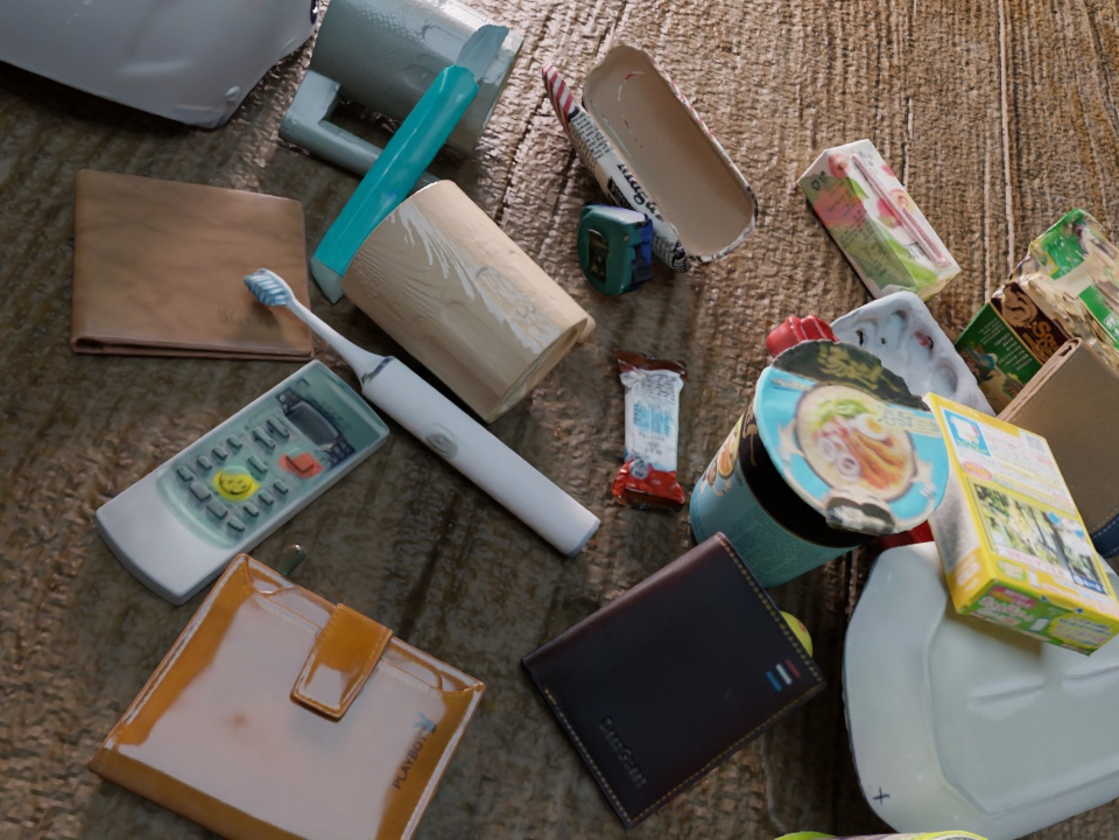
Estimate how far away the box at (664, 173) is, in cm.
68.0
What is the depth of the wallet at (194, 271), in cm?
55.4
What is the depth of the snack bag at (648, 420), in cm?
61.4
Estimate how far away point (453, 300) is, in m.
0.546
